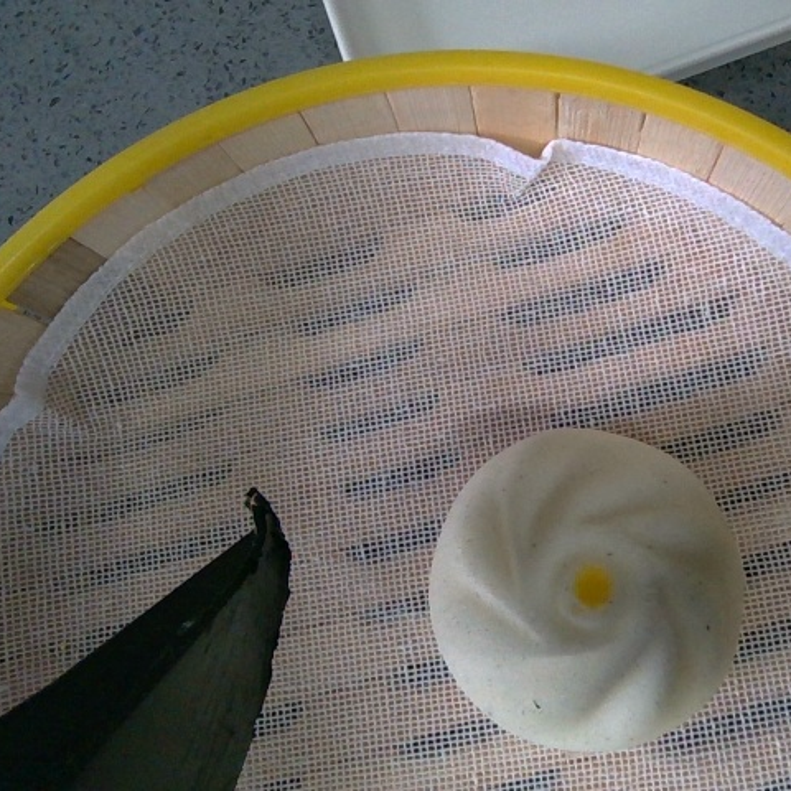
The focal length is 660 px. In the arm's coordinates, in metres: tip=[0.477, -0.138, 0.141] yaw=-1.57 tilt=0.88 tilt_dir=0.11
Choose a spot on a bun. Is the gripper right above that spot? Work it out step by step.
Bun: at (582, 615)
Spot straight below the gripper: (552, 547)
Error right in the picture ~ 0.005 m
Error up in the picture ~ -0.010 m
Picture right, in the arm's axes = (cos(yaw), sin(yaw)) = (cos(-1.57), sin(-1.57)) = (0.001, -1.000)
Picture up, in the arm's axes = (-sin(yaw), cos(yaw)) = (1.000, 0.001)
Move = error right * picture right + error up * picture up = 0.005 * (0.001, -1.000) + (-0.010) * (1.000, 0.001) = (-0.010, -0.005) m
Goal = tip + move = (0.477, -0.138) + (-0.010, -0.005) = (0.467, -0.143) m
Length of the move = sqrt((-0.010)**2 + (-0.005)**2) = 0.011 m
Lined up (within 0.02 m)? 0.011 < 0.02, so yes
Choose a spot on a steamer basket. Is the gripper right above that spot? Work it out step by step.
Steamer basket: at (465, 74)
Spot straight below the gripper: (552, 547)
Error right in the picture ~ -0.015 m
Error up in the picture ~ 0.087 m
Picture right, in the arm's axes = (cos(yaw), sin(yaw)) = (cos(-1.57), sin(-1.57)) = (0.001, -1.000)
Picture up, in the arm's axes = (-sin(yaw), cos(yaw)) = (1.000, 0.001)
Move = error right * picture right + error up * picture up = -0.015 * (0.001, -1.000) + 0.087 * (1.000, 0.001) = (0.087, 0.015) m
Goal = tip + move = (0.477, -0.138) + (0.087, 0.015) = (0.564, -0.123) m
Length of the move = sqrt(0.087**2 + 0.015**2) = 0.088 m
Lined up (within 0.02 m)? 0.088 >= 0.02, so no
